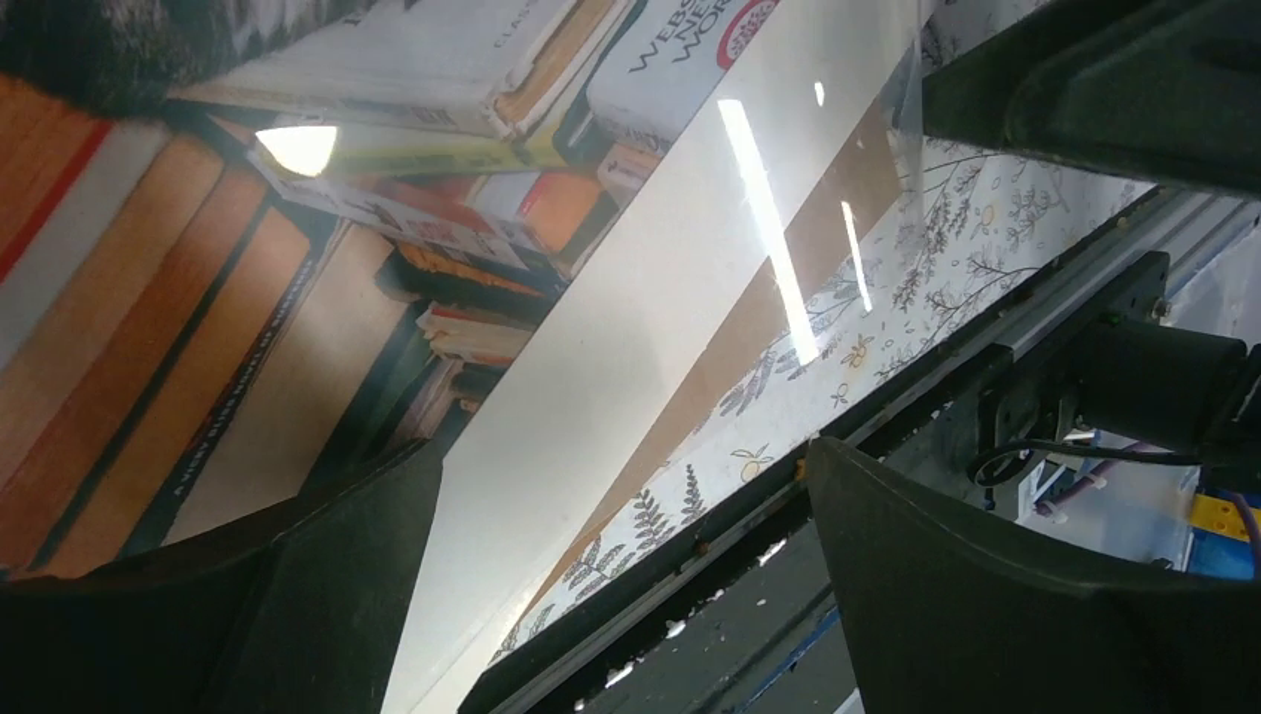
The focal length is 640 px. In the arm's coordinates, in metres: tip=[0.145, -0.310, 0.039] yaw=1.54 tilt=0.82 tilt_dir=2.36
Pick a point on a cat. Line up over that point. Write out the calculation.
Cat: at (103, 52)
Going straight down, the gripper lands at: (560, 406)
Offset right in the picture: about -0.082 m
Offset up in the picture: about 0.081 m
Picture right, in the arm's axes = (cos(yaw), sin(yaw)) = (cos(1.54), sin(1.54)) = (0.031, 1.000)
Picture up, in the arm's axes = (-sin(yaw), cos(yaw)) = (-1.000, 0.031)
Move = offset right * picture right + offset up * picture up = -0.082 * (0.031, 1.000) + 0.081 * (-1.000, 0.031) = (-0.084, -0.079) m
Target = tip + move = (0.145, -0.310) + (-0.084, -0.079) = (0.061, -0.389) m
Length of the move = sqrt((-0.084)^2 + (-0.079)^2) = 0.115 m
Lined up before the move (within 0.02 m)? 0.115 >= 0.02, so no
